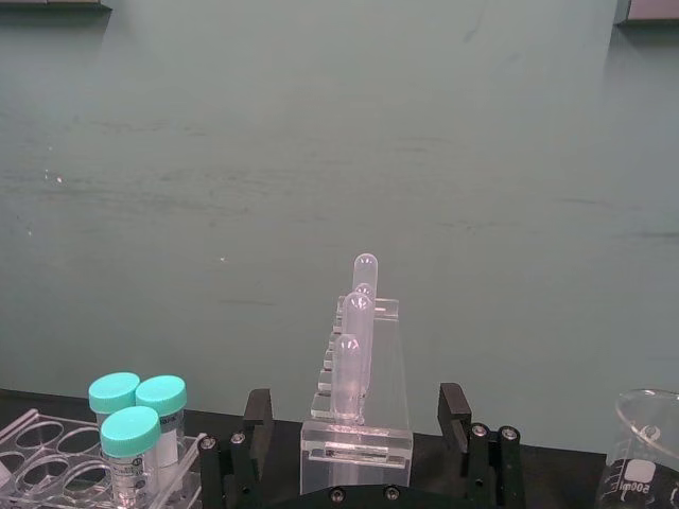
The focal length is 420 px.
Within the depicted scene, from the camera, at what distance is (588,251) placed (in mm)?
696

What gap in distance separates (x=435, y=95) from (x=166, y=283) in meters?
0.605

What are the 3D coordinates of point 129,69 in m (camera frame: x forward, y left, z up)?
(0.713, 0.358, 0.321)

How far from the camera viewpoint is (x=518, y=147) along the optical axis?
0.666 metres

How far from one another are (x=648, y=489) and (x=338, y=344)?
347 millimetres

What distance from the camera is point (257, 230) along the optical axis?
769mm

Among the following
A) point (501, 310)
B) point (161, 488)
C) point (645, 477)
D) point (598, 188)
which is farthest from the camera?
point (501, 310)

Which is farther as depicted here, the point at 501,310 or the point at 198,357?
the point at 198,357

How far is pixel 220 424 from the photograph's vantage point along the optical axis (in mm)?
444

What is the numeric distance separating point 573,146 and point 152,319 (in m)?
0.834

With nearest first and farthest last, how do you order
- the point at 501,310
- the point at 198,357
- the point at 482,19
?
the point at 482,19, the point at 501,310, the point at 198,357

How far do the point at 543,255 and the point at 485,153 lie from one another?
0.203m

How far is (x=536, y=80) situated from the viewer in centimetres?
63.9

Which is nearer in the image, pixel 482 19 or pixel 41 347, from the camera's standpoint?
pixel 482 19

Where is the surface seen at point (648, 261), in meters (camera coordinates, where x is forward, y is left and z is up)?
(0.686, -0.515, -0.009)

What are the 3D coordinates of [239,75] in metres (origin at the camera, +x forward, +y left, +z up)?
(0.692, 0.164, 0.300)

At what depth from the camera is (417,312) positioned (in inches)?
30.71

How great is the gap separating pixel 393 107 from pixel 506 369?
52.7 centimetres

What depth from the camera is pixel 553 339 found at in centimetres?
75.8

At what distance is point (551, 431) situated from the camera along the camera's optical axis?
2.703ft

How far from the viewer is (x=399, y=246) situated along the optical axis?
2.439ft

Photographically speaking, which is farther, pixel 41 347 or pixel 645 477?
pixel 41 347

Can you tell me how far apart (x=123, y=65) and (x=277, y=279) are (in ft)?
1.507
